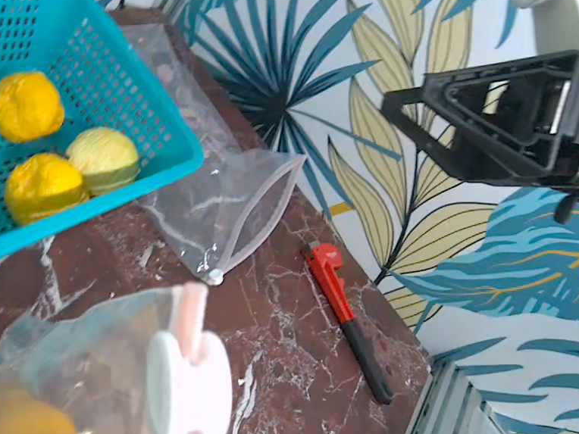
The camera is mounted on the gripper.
1. Distance of the surface at 486,201 from the lens? I need it in centimetres. Round it. Return JSON.
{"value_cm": 79}
2. What's the range from the camera to the surface at 451,98? I need it in centimetres. Round it. Return JSON.
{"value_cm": 32}
3. How far off is the surface at 180,17 from whoever took this picture? I need it in centimetres. Round it. Return JSON.
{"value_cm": 90}
4. Where along the depth axis is the surface at 349,90, counting from the camera? I need it in centimetres. Round it. Return JSON.
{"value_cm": 82}
5. camera to the surface at 211,199 distance pls
I need it in centimetres. Round it. Return JSON.
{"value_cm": 68}
